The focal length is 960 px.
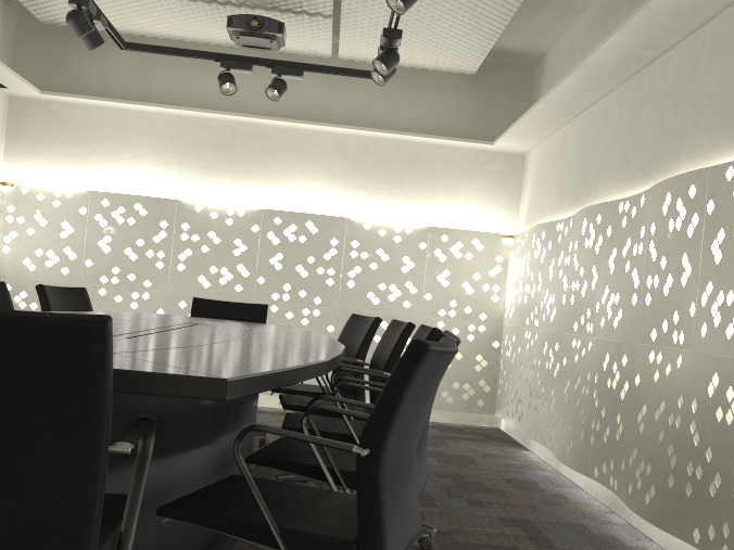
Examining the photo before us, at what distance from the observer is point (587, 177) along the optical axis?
5231 mm

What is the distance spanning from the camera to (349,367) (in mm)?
3794

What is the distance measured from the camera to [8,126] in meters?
6.91

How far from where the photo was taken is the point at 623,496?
387 cm

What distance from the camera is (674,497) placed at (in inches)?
131

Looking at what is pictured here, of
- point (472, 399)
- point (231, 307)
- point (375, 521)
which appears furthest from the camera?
point (472, 399)

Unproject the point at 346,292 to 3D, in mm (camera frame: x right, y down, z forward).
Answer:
(-141, 124, 6841)

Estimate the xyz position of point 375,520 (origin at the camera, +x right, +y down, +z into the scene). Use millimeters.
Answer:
(15, 452, 1767)

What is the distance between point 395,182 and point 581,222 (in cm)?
230

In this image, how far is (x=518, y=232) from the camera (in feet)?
23.1

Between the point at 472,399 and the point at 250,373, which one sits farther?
the point at 472,399

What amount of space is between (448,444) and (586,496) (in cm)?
147

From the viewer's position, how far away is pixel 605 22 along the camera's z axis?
5.20 meters

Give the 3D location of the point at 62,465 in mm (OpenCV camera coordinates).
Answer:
(-472, 297, 1512)

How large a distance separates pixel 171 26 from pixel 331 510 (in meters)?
5.05

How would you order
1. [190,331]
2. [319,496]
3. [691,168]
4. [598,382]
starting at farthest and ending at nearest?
[598,382], [691,168], [190,331], [319,496]

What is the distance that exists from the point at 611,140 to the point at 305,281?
2711mm

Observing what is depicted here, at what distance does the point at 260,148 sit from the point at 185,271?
1.04 meters

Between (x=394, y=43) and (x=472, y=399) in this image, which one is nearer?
(x=394, y=43)

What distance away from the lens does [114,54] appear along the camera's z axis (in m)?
6.96

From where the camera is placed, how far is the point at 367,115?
23.1 ft

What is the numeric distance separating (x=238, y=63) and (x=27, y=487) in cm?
410

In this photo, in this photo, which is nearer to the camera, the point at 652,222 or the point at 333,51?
the point at 652,222
